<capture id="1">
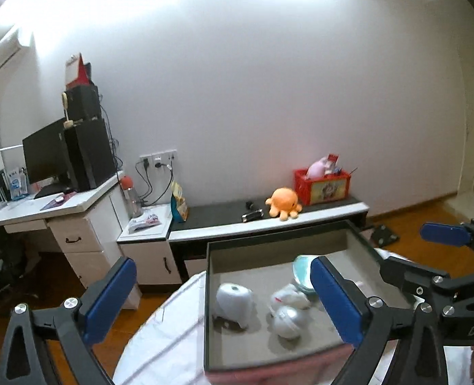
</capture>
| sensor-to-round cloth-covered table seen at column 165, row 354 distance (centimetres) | 20.6 |
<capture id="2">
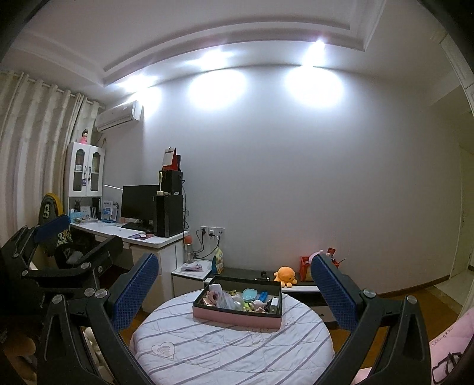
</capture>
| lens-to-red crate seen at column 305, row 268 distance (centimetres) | 134.2 |
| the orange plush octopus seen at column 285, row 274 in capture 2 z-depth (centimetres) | 129.4 |
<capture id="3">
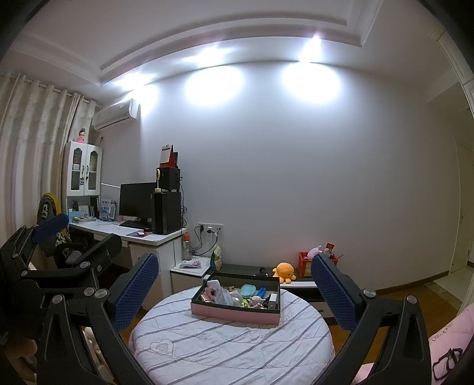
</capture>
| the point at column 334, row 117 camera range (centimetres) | 143.6 |
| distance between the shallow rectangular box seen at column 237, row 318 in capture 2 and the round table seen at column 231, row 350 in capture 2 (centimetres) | 11.7 |
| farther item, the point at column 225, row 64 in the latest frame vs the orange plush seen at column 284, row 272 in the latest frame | point at column 225, row 64 in the latest frame |
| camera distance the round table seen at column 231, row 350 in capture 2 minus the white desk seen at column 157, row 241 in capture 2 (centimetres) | -97.0 |
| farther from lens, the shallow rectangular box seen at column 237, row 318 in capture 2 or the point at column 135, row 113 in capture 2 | point at column 135, row 113 in capture 2 |
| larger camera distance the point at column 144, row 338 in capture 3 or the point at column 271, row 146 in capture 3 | point at column 271, row 146 in capture 3 |
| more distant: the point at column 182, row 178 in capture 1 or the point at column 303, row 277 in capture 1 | point at column 182, row 178 in capture 1 |
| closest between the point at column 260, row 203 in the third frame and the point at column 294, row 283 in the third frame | point at column 294, row 283 in the third frame |
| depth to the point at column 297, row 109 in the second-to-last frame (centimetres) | 152.1 |
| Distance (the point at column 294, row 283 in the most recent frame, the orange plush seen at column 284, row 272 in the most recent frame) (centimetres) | 12.6 |
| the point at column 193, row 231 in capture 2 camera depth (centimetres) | 175.7 |
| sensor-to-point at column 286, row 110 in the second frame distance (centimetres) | 154.2 |
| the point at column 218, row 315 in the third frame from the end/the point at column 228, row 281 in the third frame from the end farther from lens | point at column 228, row 281 in the third frame from the end |
